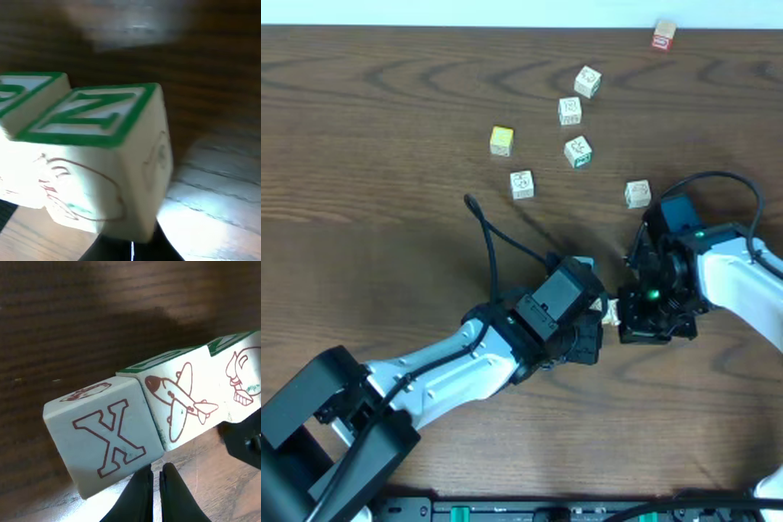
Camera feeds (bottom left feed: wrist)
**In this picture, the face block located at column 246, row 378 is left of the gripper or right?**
right

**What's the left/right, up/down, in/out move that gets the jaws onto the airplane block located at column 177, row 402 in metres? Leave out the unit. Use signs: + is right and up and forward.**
[+0.008, +0.032, +0.003]

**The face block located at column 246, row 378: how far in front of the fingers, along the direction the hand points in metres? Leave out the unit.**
0.019

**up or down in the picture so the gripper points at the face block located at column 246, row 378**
up

